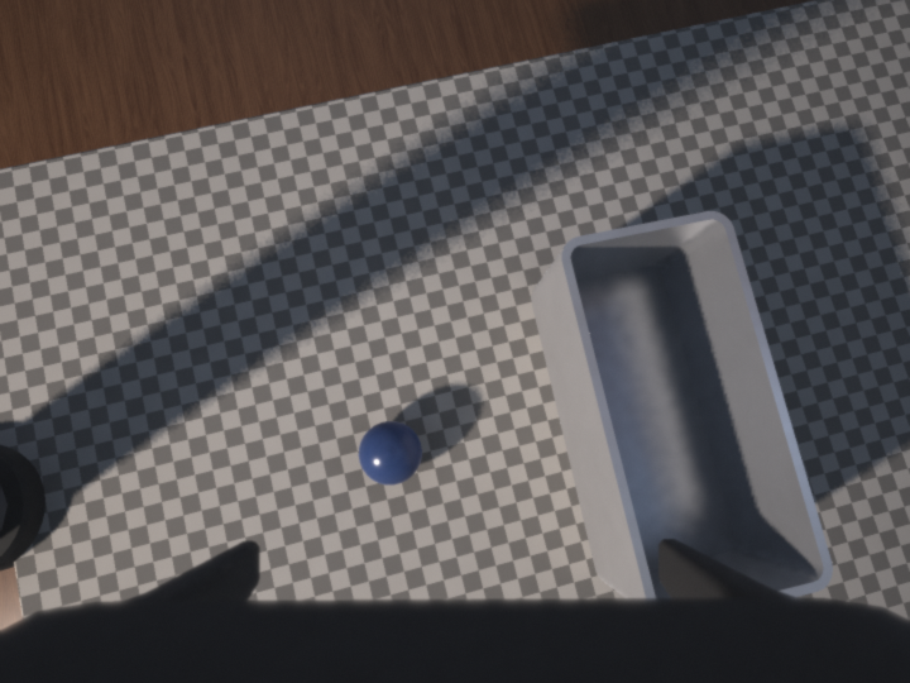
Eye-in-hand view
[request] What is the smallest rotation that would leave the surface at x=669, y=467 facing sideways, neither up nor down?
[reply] 90 deg
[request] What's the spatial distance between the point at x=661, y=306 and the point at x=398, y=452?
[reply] 22.7cm
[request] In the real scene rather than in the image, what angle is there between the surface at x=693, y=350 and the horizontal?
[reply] 90 deg
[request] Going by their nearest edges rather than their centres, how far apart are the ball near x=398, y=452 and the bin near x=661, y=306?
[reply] 10.3cm
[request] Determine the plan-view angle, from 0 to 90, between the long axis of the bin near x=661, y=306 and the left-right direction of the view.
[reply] 78 deg
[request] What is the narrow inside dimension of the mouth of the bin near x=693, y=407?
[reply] 9.8cm
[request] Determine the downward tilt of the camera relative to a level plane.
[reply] 80 deg
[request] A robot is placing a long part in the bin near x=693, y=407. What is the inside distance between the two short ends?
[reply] 21.5cm
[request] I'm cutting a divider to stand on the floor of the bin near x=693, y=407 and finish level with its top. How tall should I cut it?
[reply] 10.2cm
